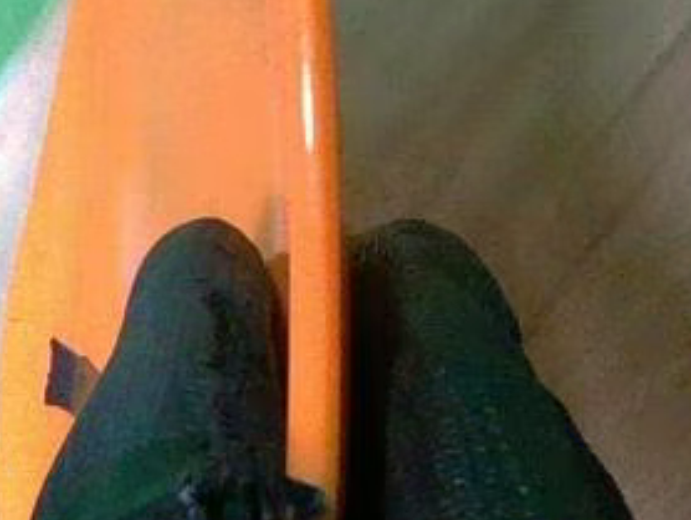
Which of the two, the point at (416, 190) or the point at (458, 317), is further from the camera?

Out of the point at (416, 190) and the point at (458, 317), the one further from the camera is the point at (416, 190).

does the point at (640, 48) exceed 0.36 m in distance from the camera

no

Is it the case that the point at (53, 205) is closer to the camera than the point at (587, 493)?

no

please estimate depth for the point at (645, 227)

The distance from the camera to the point at (645, 227) comes out to 0.203 m.

How much distance separates the camera from the point at (438, 3)?

The point at (438, 3) appears at a camera distance of 0.254 m.

Measure how far the point at (53, 205) and the point at (458, 317) are from each other.

As the crow flies, the point at (53, 205) to the point at (458, 317) is 0.186 m.

Kindly provide the distance between the point at (416, 190) and the point at (640, 48).

A straight line from the point at (416, 190) to the point at (640, 48) would be 0.060 m long.

